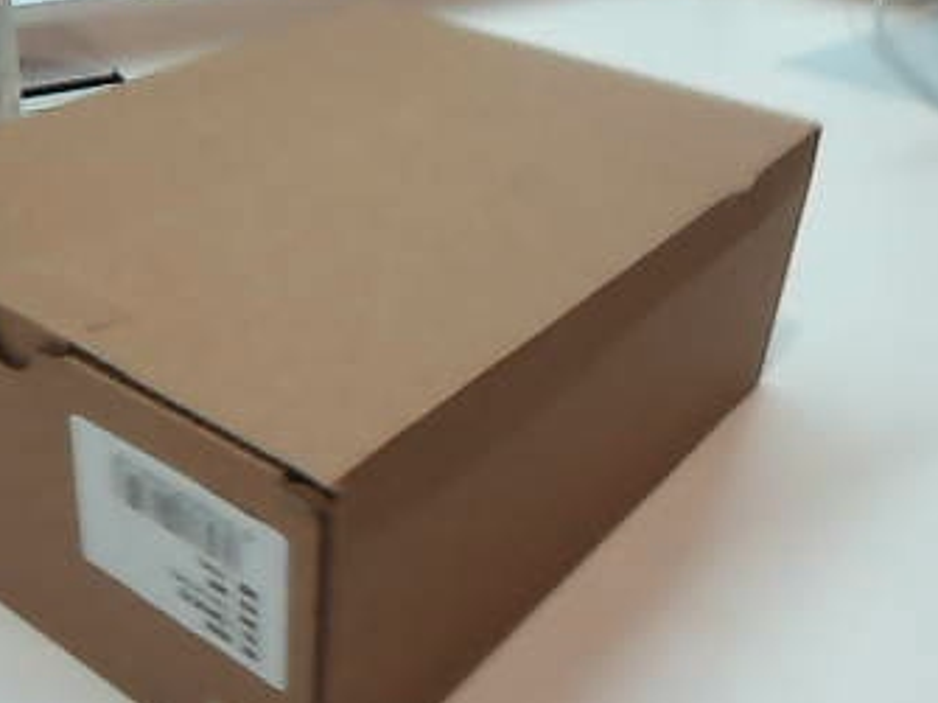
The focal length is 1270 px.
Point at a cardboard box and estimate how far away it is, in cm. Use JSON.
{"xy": [267, 359], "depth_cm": 25.8}
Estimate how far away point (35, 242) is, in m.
0.296
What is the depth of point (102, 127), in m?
0.356
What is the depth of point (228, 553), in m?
0.248
